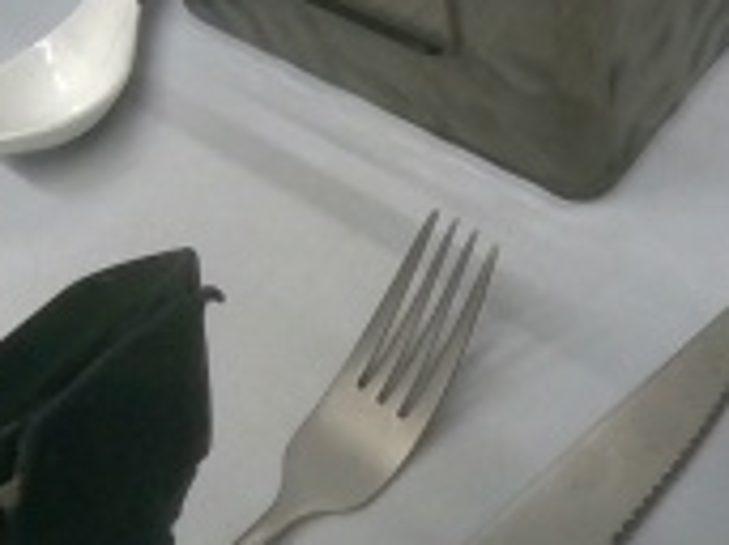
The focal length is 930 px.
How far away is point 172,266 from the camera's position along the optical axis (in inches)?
3.46

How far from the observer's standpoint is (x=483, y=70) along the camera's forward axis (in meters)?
0.198

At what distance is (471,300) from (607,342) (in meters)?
0.032

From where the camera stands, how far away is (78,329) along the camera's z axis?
77 mm

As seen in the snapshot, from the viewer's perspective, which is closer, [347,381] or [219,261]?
[347,381]

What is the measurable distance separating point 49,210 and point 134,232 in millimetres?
27

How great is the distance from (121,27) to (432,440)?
156 millimetres

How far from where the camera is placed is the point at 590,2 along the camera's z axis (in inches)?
6.54

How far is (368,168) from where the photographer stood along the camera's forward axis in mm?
234

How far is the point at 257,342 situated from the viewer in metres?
0.210

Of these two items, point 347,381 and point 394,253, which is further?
point 394,253

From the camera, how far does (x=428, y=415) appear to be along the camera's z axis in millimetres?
186

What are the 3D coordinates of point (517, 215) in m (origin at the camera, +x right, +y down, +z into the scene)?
(0.036, -0.013, 0.214)

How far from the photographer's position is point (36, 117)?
0.259m

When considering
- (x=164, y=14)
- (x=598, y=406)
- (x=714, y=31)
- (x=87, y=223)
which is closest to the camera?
(x=598, y=406)

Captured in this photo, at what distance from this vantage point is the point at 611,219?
0.208 meters

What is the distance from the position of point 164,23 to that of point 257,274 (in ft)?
0.341

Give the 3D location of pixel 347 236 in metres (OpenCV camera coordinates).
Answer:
(-0.003, -0.009, 0.223)

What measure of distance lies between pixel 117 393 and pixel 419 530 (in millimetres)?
113

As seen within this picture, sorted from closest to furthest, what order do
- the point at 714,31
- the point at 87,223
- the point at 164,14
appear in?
the point at 714,31, the point at 87,223, the point at 164,14

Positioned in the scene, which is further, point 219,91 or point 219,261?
point 219,91

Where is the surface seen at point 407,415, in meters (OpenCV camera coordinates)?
(0.009, 0.029, 0.188)

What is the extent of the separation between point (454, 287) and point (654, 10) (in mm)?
71
